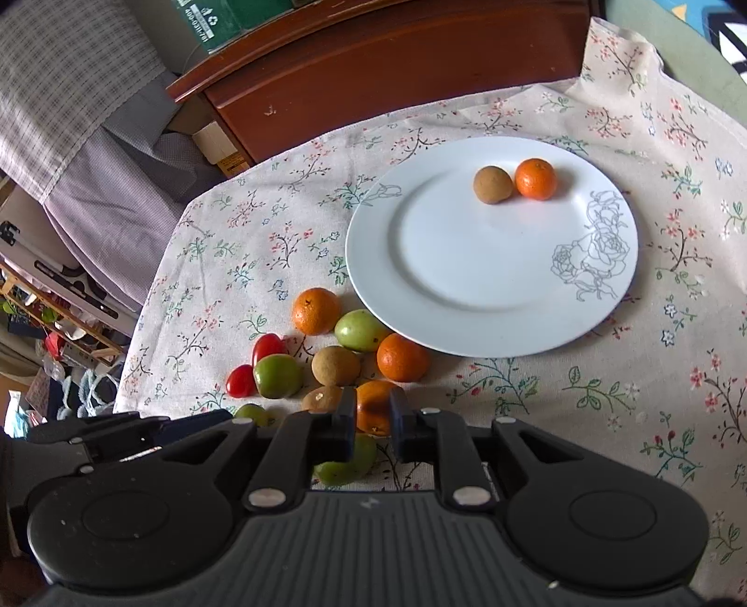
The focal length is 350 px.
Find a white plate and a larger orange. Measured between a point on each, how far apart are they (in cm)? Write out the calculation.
White plate: at (517, 277), depth ≈ 19.9 cm
Larger orange: at (315, 313), depth ≈ 22.6 cm
Offset in the image plane ≈ 12.8 cm
Depth offset = 22.6 − 19.9 = 2.7 cm
Distance = √(offset in the image plane² + depth offset²) = √(12.8² + 2.7²) = 13.1 cm
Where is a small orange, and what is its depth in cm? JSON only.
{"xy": [535, 178], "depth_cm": 20.7}
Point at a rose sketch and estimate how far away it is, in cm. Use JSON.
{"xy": [587, 262], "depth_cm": 18.2}
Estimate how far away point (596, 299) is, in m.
0.164
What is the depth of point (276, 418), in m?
0.217
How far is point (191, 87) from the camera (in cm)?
28.8
